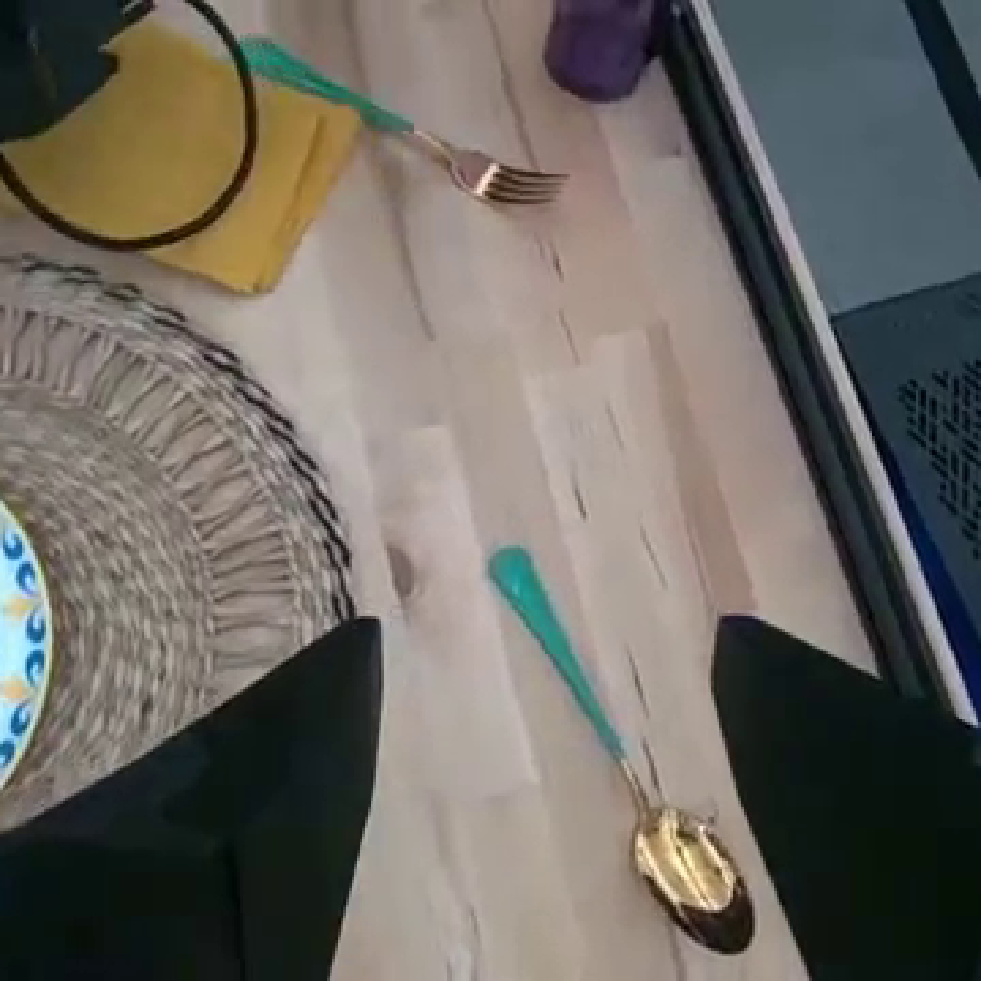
Can you confirm the spoon at (606, 737) lies to the right of the end effector? Reply YES or NO.
YES
Going 40 cm along the direction the fingers point: short of the spoon at (606, 737) still? Reply YES or NO.
NO
